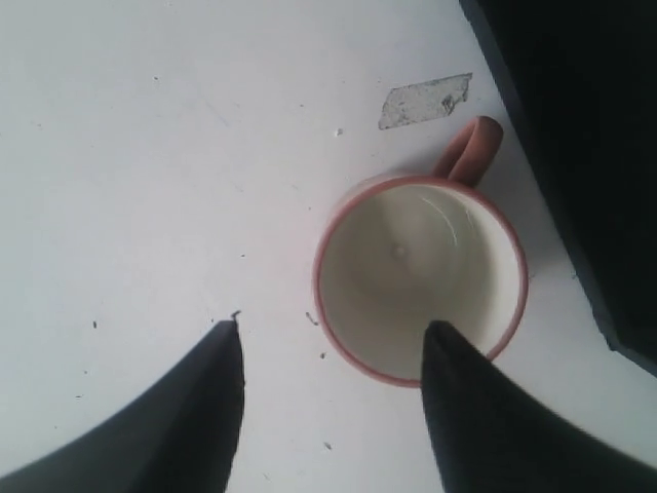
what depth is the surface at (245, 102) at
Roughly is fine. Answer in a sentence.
Relative to the camera, the surface at (245, 102) sits at a depth of 29 cm.

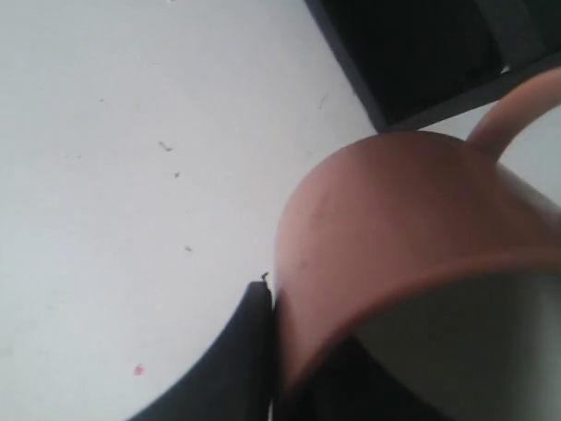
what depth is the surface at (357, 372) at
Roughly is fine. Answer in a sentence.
Relative to the camera, the surface at (357, 372) sits at a depth of 8 cm.

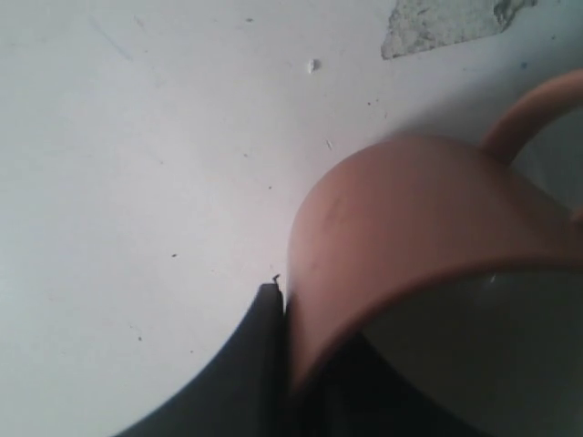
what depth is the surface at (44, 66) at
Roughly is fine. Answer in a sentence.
Relative to the camera, the surface at (44, 66) sits at a depth of 16 cm.

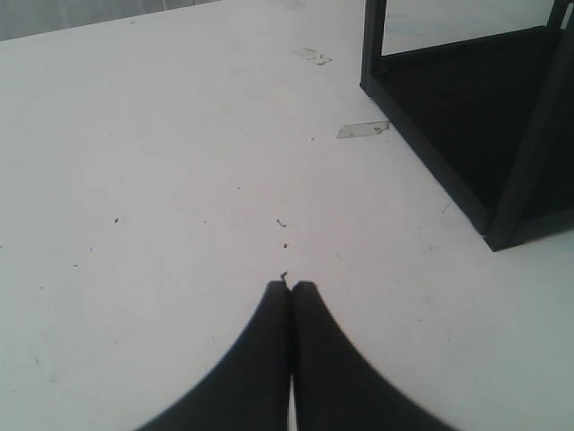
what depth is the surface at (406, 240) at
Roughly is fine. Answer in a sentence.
Relative to the camera, the surface at (406, 240) sits at a depth of 30 cm.

